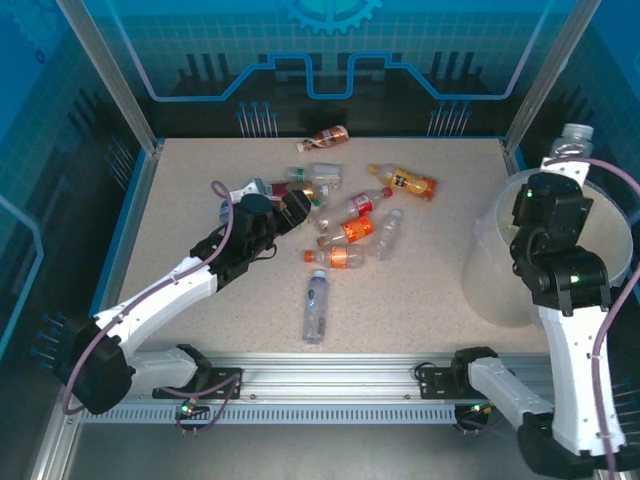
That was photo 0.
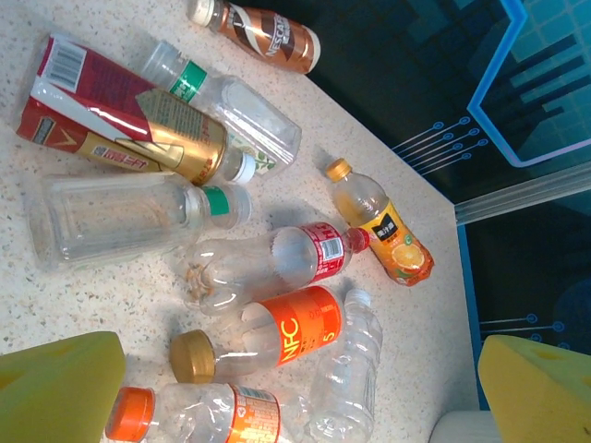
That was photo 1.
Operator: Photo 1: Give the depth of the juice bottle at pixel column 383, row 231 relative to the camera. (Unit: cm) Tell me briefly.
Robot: Around 47.0 cm.
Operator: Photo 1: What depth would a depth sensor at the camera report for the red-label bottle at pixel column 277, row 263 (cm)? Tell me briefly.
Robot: Roughly 32.7 cm from the viewpoint.
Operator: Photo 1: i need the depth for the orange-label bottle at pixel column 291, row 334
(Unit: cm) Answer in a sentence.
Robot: The orange-label bottle at pixel column 291, row 334 sits about 29.8 cm away.
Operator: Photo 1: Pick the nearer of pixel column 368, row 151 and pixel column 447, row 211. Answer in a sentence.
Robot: It's pixel column 368, row 151.
